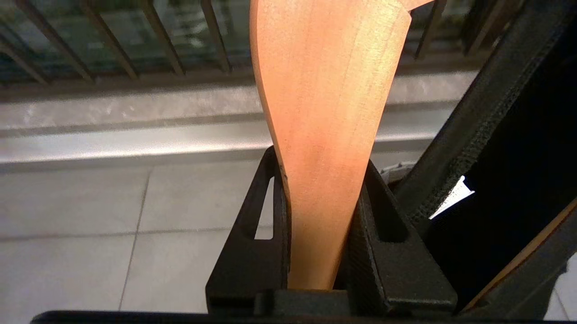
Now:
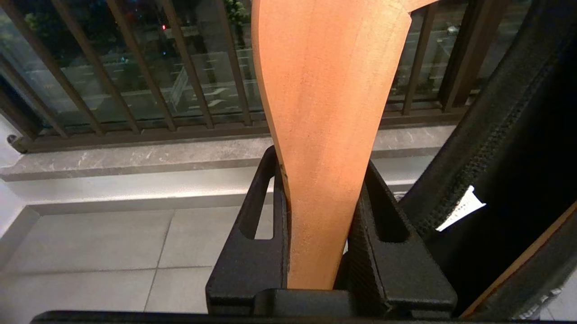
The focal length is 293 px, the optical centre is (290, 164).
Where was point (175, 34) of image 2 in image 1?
out of view
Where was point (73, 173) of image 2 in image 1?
[22, 131]
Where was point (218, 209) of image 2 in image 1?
[201, 166]
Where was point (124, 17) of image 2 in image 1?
out of view
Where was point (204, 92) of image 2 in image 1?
[169, 32]
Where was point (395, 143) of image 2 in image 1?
[404, 95]
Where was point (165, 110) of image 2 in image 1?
[119, 52]
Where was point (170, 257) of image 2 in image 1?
[151, 220]
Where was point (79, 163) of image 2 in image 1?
[26, 119]
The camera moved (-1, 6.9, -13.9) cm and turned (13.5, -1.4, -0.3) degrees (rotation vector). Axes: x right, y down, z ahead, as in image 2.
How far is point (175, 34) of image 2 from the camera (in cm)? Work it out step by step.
Same point in image 1: out of view, so can't triangulate
Depth ≈ 75.5 cm
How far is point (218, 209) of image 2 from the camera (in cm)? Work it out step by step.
Same point in image 1: (201, 166)
Lens distortion: small
With the camera's turn undone = (201, 166) rotated by (-13.5, 1.4, 0.3) degrees = (206, 236)
Parallax in y = 236 − 209 = 27 px
Pixels from centre = 236 − 164 = 72 px
Depth = (focal length × move down − pixels from centre × move ahead) ÷ parallax = (293 × 6.9 − 72 × (-13.9)) ÷ 27 = (2021.7 − (-1000.8)) ÷ 27 = 3022.5 ÷ 27 = 111.9 cm
